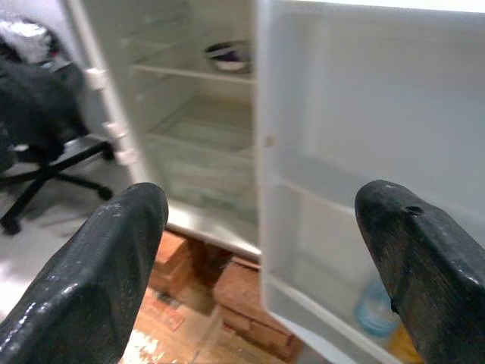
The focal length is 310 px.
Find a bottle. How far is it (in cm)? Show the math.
Pixel: (376, 318)
Edges: (364, 291), (386, 335)
Apparent span = √((386 − 364)² + (335 − 291)²) = 49 px
Real span ≈ 7.2 cm
Distance from the camera = focal length × real span ÷ apparent span = 310 × 7.2 ÷ 49 = 45.6 cm
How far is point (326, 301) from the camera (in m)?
0.55
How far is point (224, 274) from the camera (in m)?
0.81
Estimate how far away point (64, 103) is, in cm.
106.2
